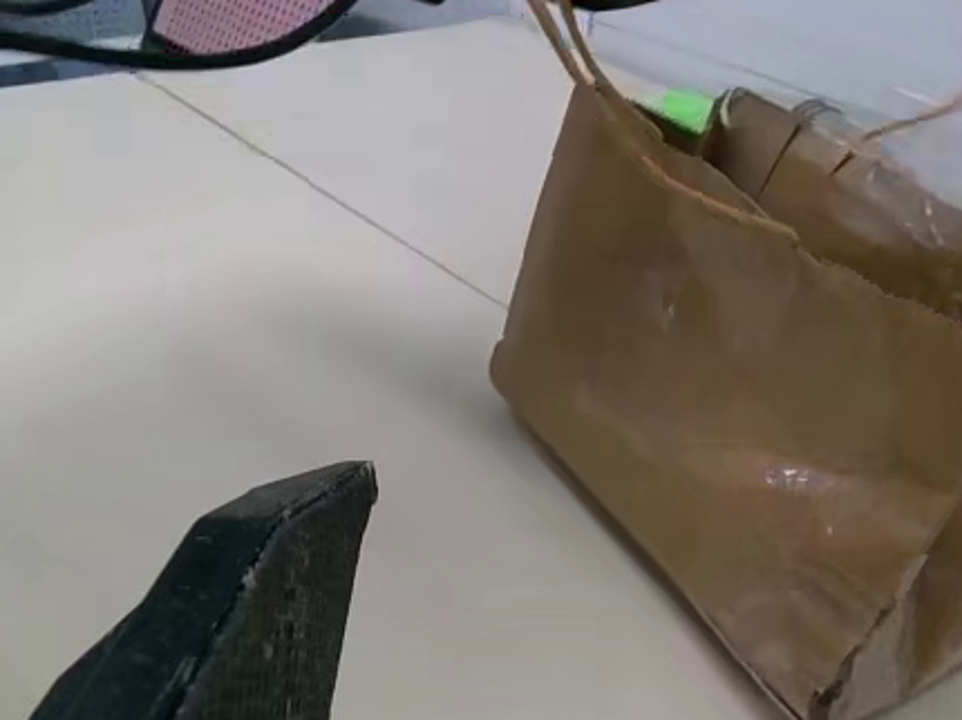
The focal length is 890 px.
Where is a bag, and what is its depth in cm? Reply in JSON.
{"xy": [770, 394], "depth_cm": 26.3}
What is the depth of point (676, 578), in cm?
29.4
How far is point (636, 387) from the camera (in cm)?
30.5
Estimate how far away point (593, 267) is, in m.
0.31
